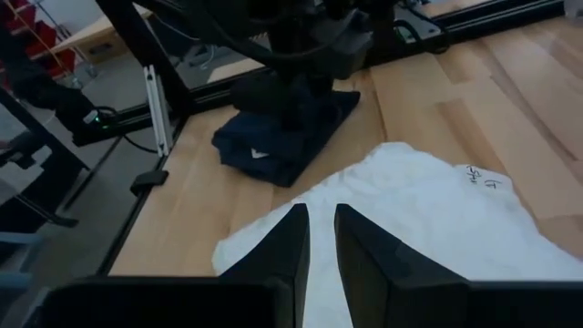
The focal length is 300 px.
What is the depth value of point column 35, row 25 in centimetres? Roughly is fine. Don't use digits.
Three hundred twenty-seven centimetres
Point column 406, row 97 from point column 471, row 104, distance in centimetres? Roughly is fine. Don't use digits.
Eight centimetres
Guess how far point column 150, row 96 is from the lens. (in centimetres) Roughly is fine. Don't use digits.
Forty-nine centimetres
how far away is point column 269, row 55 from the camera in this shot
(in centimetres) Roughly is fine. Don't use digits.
Twenty-nine centimetres
